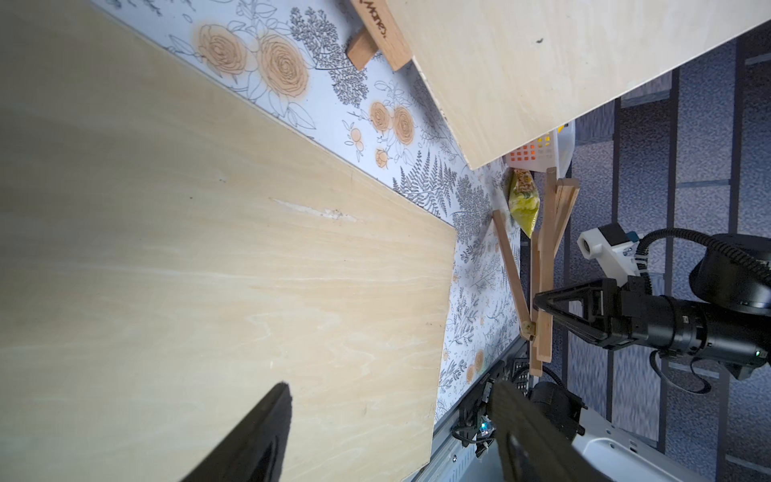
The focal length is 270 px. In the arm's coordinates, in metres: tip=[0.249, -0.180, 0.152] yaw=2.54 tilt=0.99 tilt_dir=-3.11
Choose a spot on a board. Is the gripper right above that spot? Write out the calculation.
Board: at (213, 263)
Going straight down, the gripper lands at: (239, 329)
Gap right in the picture ≈ -0.017 m
Gap up in the picture ≈ 0.041 m
Picture right, in the arm's axes = (cos(yaw), sin(yaw)) = (cos(2.54), sin(2.54)) = (-0.824, 0.566)
Picture up, in the arm's axes = (-sin(yaw), cos(yaw)) = (-0.566, -0.824)
Move = gap right × picture right + gap up × picture up = -0.017 × (-0.824, 0.566) + 0.041 × (-0.566, -0.824) = (-0.009, -0.043) m
New position = tip + move = (0.249, -0.180) + (-0.009, -0.043) = (0.240, -0.223) m
Distance to move = √((-0.009)² + (-0.043)²) = 0.044 m
Lined up (within 0.02 m)? 0.044 ≥ 0.02, so no
